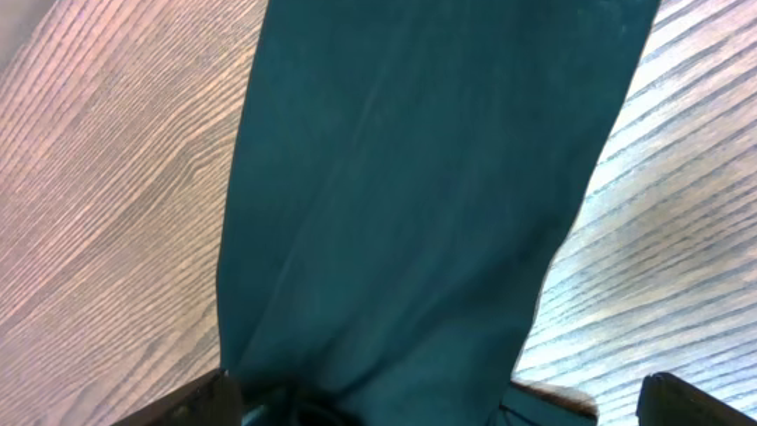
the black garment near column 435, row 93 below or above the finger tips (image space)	Above.
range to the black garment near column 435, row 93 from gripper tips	19 centimeters.
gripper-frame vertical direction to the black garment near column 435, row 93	Up.
